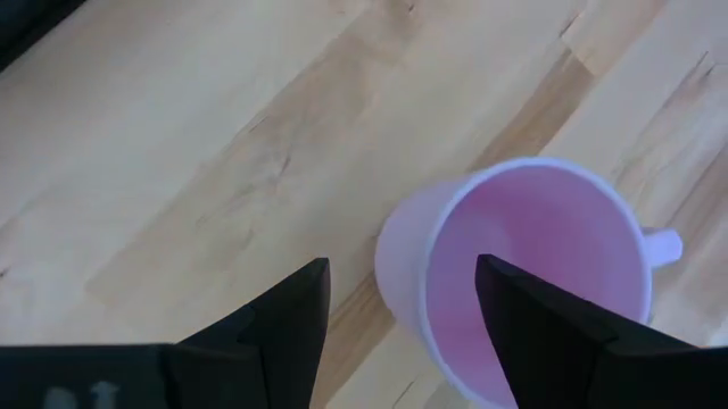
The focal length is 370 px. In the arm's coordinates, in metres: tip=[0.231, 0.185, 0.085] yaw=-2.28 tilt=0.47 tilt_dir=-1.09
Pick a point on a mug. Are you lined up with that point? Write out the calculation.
Mug: pixel (535, 211)
Spot straight below the gripper: (355, 258)
Gap right in the picture ≈ 0.078 m
Gap up in the picture ≈ 0.022 m
Picture right, in the arm's axes = (cos(yaw), sin(yaw)) = (cos(-2.28), sin(-2.28)) = (-0.651, -0.759)
Picture up, in the arm's axes = (-sin(yaw), cos(yaw)) = (0.759, -0.651)
Move = gap right · picture right + gap up · picture up = 0.078 · (-0.651, -0.759) + 0.022 · (0.759, -0.651) = (-0.034, -0.074) m
Target = tip + move = (0.231, 0.185) + (-0.034, -0.074) = (0.197, 0.111) m
Length of the move = √((-0.034)² + (-0.074)²) = 0.081 m
Lined up (within 0.02 m)? 0.081 ≥ 0.02, so no
